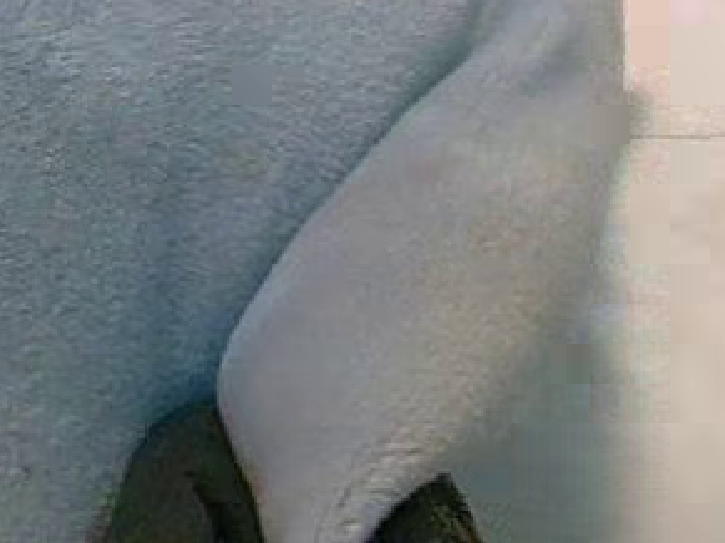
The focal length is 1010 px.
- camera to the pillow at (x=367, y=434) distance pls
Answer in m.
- 0.08 metres.
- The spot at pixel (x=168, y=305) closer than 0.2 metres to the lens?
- Yes.
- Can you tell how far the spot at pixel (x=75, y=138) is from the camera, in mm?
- 95 millimetres.
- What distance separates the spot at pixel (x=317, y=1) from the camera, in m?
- 0.11 metres.
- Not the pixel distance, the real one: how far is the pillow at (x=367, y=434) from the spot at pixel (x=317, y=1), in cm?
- 5 centimetres.
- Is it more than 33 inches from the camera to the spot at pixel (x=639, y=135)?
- No.
